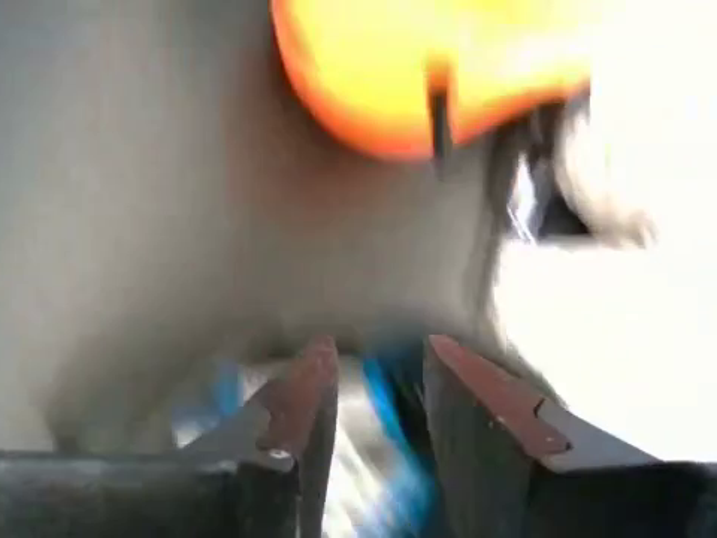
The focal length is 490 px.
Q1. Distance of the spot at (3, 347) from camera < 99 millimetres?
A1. no

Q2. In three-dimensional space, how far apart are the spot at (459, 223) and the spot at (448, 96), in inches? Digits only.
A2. 5.5

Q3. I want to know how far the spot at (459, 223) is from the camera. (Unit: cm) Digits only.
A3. 36.0

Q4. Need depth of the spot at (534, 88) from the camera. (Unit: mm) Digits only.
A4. 235

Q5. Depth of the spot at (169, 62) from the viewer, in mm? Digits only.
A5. 271

